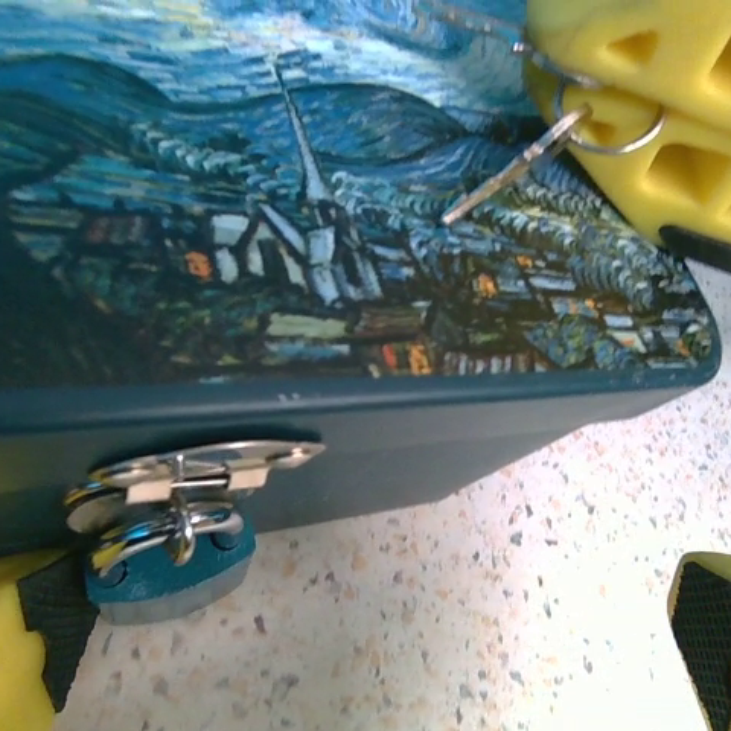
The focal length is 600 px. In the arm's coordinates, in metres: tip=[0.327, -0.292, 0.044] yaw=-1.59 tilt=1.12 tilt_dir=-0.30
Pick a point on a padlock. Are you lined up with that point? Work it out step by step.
Padlock: at (163, 561)
Spot straight below the gripper: (293, 615)
Error right in the picture ~ -0.031 m
Error up in the picture ~ 0.000 m
Picture right, in the arm's axes = (cos(yaw), sin(yaw)) = (cos(-1.59), sin(-1.59)) = (-0.019, -1.000)
Picture up, in the arm's axes = (-sin(yaw), cos(yaw)) = (1.000, -0.019)
Move = error right * picture right + error up * picture up = -0.031 * (-0.019, -1.000) + 0.000 * (1.000, -0.019) = (0.001, 0.031) m
Target = tip + move = (0.327, -0.292) + (0.001, 0.031) = (0.328, -0.261) m
Distance to move = sqrt(0.001**2 + 0.031**2) = 0.031 m
Lined up (within 0.02 m)? 0.031 >= 0.02, so no
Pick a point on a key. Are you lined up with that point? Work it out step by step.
Key: at (506, 175)
Spot straight below the gripper: (293, 615)
Error right in the picture ~ -0.004 m
Error up in the picture ~ 0.047 m
Picture right, in the arm's axes = (cos(yaw), sin(yaw)) = (cos(-1.59), sin(-1.59)) = (-0.019, -1.000)
Picture up, in the arm's axes = (-sin(yaw), cos(yaw)) = (1.000, -0.019)
Move = error right * picture right + error up * picture up = -0.004 * (-0.019, -1.000) + 0.047 * (1.000, -0.019) = (0.047, 0.003) m
Target = tip + move = (0.327, -0.292) + (0.047, 0.003) = (0.374, -0.289) m
Distance to move = sqrt(0.047**2 + 0.003**2) = 0.047 m
Lined up (within 0.02 m)? 0.047 >= 0.02, so no
